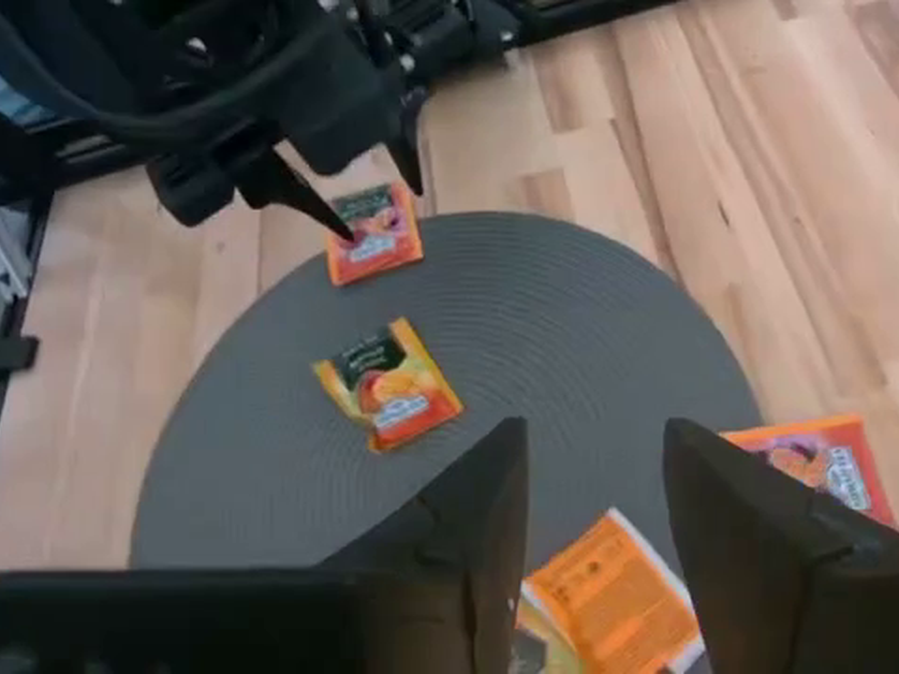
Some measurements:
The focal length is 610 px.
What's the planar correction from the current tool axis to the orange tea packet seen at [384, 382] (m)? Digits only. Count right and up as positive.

(-0.106, -0.097)

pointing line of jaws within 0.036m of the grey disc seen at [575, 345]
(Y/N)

N

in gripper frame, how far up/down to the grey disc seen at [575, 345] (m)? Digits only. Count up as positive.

-0.074

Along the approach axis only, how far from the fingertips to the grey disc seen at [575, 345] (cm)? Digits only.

24.2

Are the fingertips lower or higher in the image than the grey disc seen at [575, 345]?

lower

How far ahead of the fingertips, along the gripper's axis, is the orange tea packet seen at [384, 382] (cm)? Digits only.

23.7

